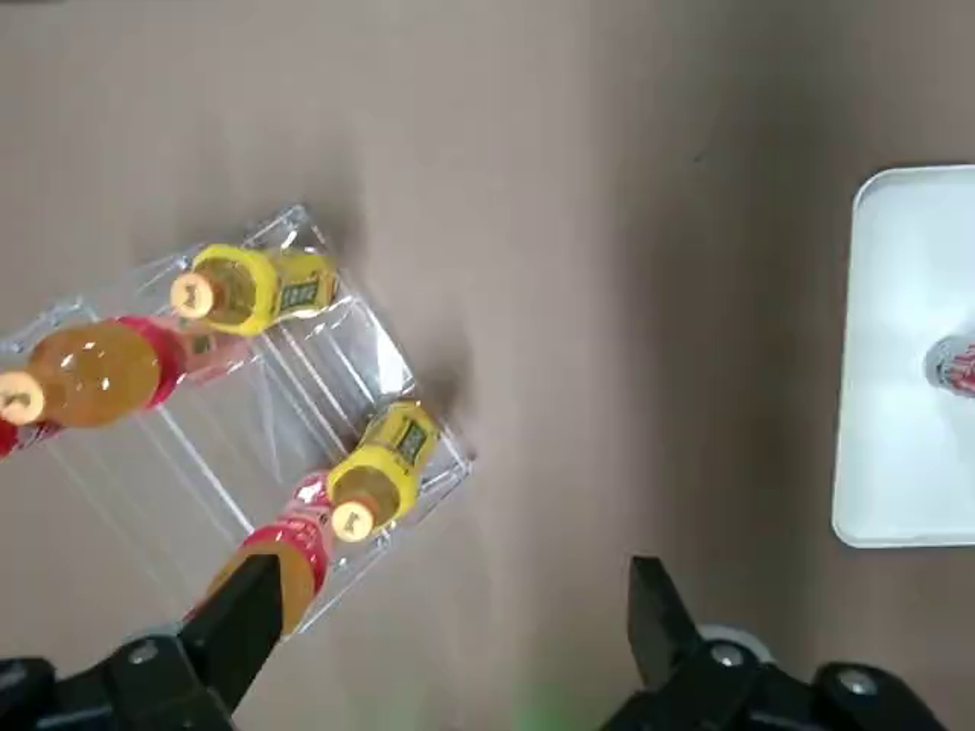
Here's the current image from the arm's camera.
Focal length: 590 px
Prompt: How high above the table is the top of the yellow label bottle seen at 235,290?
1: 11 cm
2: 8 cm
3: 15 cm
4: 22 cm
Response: 4

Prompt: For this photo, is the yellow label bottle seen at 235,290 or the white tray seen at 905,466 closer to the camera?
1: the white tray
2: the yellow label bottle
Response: 2

